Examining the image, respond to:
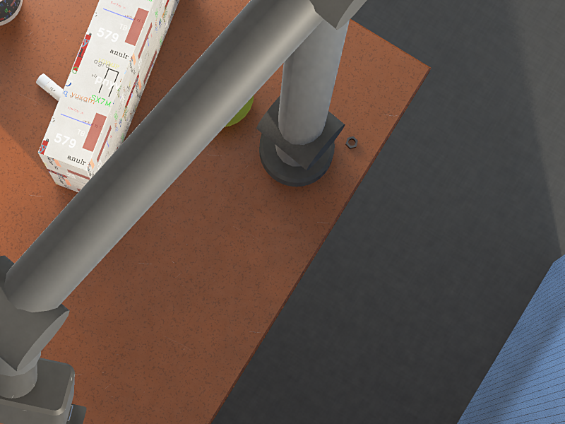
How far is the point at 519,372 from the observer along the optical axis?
7.647 feet

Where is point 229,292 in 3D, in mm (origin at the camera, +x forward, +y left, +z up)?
(2075, 62, -93)

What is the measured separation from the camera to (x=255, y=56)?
1.352 metres

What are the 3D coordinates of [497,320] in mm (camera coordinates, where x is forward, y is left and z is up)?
(2744, -330, -166)

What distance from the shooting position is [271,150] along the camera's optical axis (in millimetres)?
2066

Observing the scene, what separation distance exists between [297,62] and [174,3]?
55.2 cm

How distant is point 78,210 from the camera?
142.9cm

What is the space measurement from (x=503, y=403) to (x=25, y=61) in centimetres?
74.6

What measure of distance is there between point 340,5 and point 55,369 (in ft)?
1.596

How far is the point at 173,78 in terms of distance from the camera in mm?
2111

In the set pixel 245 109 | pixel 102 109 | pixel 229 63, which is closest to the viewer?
pixel 229 63

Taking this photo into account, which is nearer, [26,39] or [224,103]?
[224,103]

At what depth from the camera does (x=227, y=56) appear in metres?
1.357

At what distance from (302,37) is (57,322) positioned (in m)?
0.329

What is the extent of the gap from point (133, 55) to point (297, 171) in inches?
10.11

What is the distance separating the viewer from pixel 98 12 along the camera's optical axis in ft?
6.288

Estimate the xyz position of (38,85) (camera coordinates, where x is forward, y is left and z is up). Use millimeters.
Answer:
(2106, 287, 149)

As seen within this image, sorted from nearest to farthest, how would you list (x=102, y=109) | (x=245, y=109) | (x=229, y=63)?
(x=229, y=63)
(x=102, y=109)
(x=245, y=109)

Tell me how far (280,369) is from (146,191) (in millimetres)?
1342

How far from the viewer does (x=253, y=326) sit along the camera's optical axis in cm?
206.9

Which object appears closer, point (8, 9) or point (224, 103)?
point (224, 103)

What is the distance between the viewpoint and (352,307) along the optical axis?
2.741m
